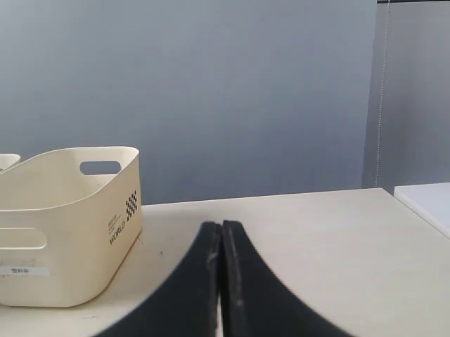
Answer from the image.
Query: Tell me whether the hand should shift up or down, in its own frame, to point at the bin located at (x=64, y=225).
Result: down
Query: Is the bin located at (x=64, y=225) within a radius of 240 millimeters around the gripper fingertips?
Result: no
